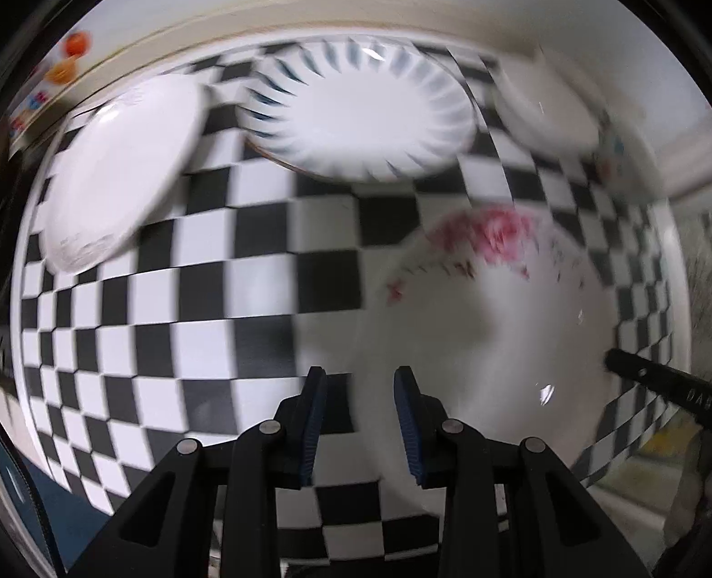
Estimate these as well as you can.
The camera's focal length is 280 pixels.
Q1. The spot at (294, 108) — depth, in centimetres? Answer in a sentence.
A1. It's 18.2 centimeters away.

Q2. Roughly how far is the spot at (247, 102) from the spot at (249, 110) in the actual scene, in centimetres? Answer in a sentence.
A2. It's about 1.1 centimeters.

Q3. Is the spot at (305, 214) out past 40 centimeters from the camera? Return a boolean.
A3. false

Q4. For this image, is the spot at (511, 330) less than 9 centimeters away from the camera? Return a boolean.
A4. false

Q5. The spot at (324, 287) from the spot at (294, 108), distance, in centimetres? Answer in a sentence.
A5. My estimate is 14.5 centimeters.

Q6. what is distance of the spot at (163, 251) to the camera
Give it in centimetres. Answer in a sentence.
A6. I'd say 15.7 centimeters.

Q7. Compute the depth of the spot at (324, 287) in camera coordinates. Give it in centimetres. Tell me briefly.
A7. 16.3 centimeters.

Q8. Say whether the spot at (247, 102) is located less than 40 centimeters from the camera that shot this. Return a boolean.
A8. true

